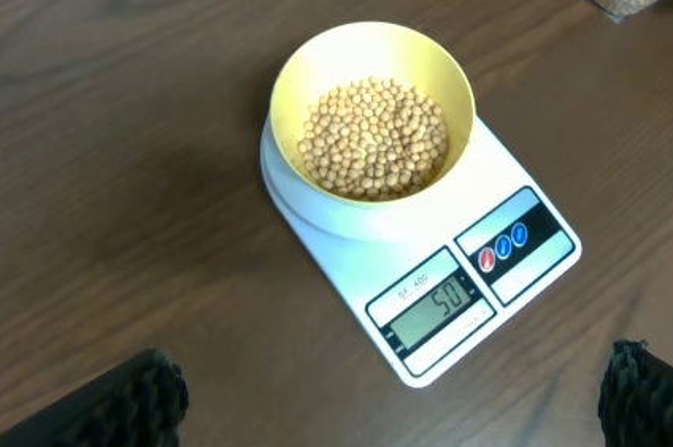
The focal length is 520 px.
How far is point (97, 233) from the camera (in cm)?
35.0
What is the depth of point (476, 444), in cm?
32.0
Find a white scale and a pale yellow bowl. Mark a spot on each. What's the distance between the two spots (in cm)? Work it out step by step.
White scale: at (440, 260), depth: about 33.7 cm
Pale yellow bowl: at (357, 49), depth: about 33.5 cm
Offset across the image: about 14.7 cm
Depth offset = 33.7 - 33.5 = 0.2 cm
Straight-line distance = sqrt(offset across the image^2 + depth offset^2) = sqrt(14.7^2 + 0.2^2) = 14.7 cm
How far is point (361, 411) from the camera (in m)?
0.322
